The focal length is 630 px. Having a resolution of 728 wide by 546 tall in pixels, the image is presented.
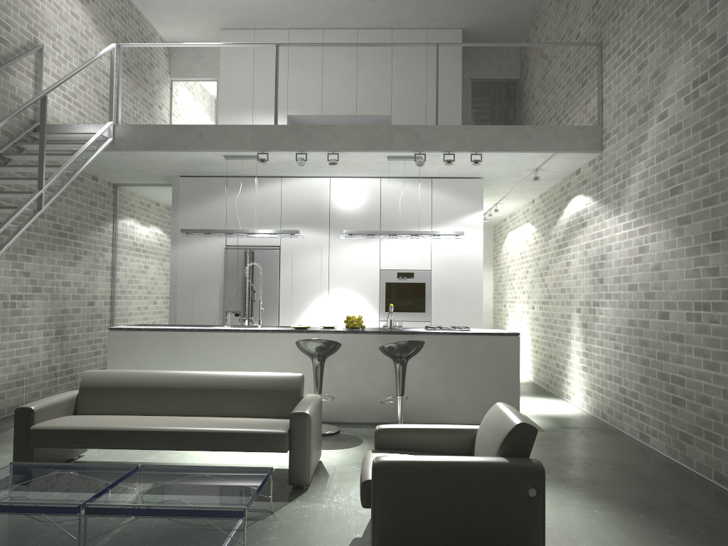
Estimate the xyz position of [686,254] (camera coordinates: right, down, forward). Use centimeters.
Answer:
(260, -15, 508)

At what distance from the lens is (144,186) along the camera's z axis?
9432 mm

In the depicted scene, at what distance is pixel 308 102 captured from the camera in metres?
10.9

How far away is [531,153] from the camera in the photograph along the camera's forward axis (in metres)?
7.18

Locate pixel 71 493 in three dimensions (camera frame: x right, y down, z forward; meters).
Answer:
(-1.57, 1.18, 3.38)

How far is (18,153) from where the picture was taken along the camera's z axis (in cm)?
654

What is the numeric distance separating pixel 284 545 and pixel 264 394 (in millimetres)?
1728

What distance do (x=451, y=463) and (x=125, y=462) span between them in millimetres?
3084

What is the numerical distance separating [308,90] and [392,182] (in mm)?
3246

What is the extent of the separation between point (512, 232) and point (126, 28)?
758cm

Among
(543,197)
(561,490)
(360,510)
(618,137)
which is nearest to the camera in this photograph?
(360,510)

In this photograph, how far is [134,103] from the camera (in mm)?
10147

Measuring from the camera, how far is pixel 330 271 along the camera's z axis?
864cm

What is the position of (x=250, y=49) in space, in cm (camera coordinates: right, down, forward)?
(-197, -389, 1098)

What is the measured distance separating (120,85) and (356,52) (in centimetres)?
477

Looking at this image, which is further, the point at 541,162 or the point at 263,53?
the point at 263,53

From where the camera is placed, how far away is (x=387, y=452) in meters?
3.71

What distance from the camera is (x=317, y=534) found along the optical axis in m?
3.53

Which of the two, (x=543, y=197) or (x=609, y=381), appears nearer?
(x=609, y=381)

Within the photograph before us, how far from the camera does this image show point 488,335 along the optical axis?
21.8 ft

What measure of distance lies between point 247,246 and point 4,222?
3.80m

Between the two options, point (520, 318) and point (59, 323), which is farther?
point (520, 318)

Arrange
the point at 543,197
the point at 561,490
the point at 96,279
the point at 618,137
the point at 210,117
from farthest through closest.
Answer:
the point at 210,117, the point at 543,197, the point at 96,279, the point at 618,137, the point at 561,490
